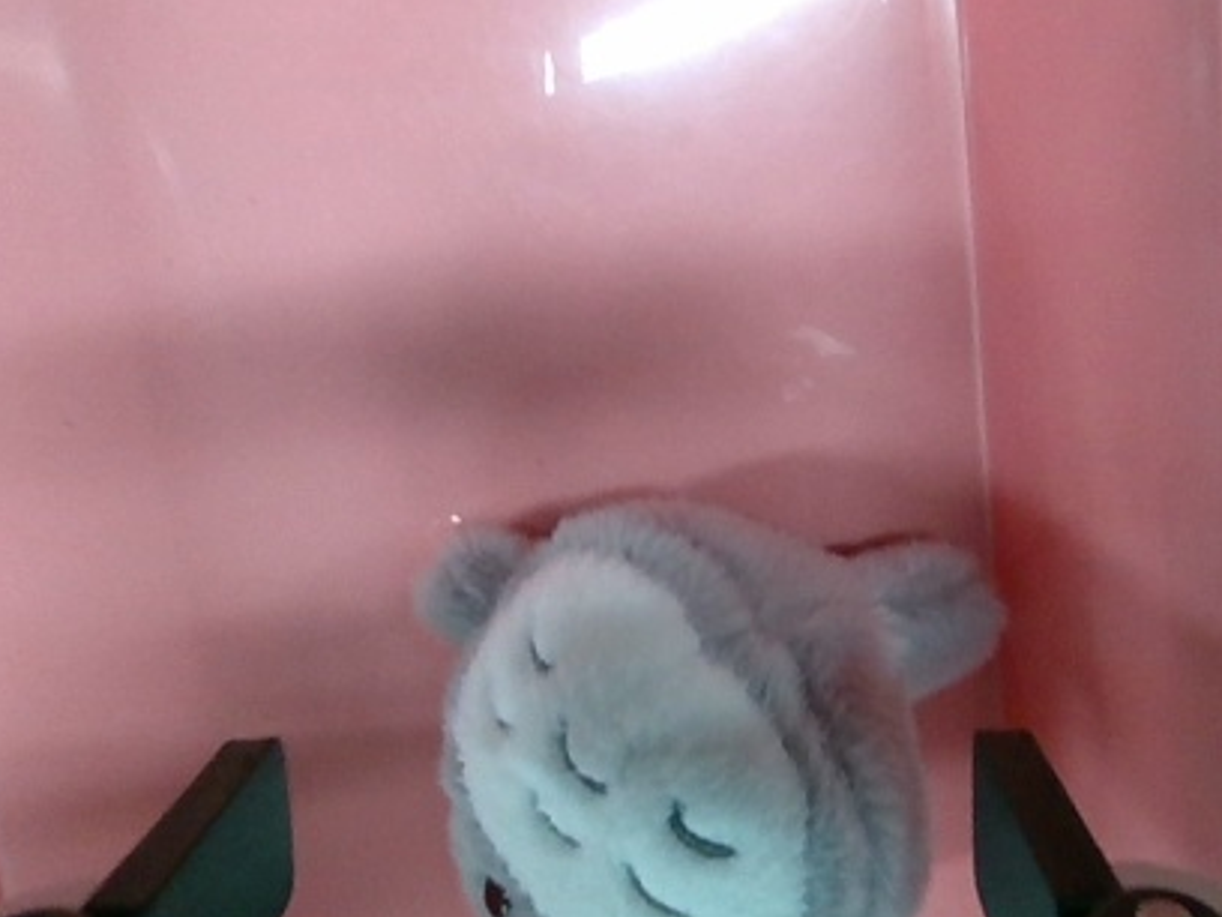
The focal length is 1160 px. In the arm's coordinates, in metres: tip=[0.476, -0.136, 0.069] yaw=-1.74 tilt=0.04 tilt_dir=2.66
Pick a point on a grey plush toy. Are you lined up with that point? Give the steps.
Grey plush toy: pixel (684, 762)
Where the gripper would land: (634, 732)
Offset right in the picture ≈ 0.008 m
Offset up in the picture ≈ -0.003 m
Picture right, in the arm's axes = (cos(yaw), sin(yaw)) = (cos(-1.74), sin(-1.74)) = (-0.168, -0.986)
Picture up, in the arm's axes = (-sin(yaw), cos(yaw)) = (0.986, -0.168)
Move = offset right × picture right + offset up × picture up = 0.008 × (-0.168, -0.986) + (-0.003) × (0.986, -0.168) = (-0.004, -0.007) m
Target = tip + move = (0.476, -0.136) + (-0.004, -0.007) = (0.472, -0.143) m
Length of the move = √((-0.004)² + (-0.007)²) = 0.008 m
Lined up (within 0.02 m)? 0.008 < 0.02, so yes
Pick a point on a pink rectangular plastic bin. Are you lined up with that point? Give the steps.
Pink rectangular plastic bin: pixel (363, 82)
Where the gripper would land: (634, 732)
Offset right in the picture ≈ -0.053 m
Offset up in the picture ≈ 0.098 m
Picture right, in the arm's axes = (cos(yaw), sin(yaw)) = (cos(-1.74), sin(-1.74)) = (-0.168, -0.986)
Picture up, in the arm's axes = (-sin(yaw), cos(yaw)) = (0.986, -0.168)
Move = offset right × picture right + offset up × picture up = -0.053 × (-0.168, -0.986) + 0.098 × (0.986, -0.168) = (0.106, 0.036) m
Target = tip + move = (0.476, -0.136) + (0.106, 0.036) = (0.582, -0.100) m
Length of the move = √(0.106² + 0.036²) = 0.112 m
Lined up (within 0.02 m)? 0.112 ≥ 0.02, so no
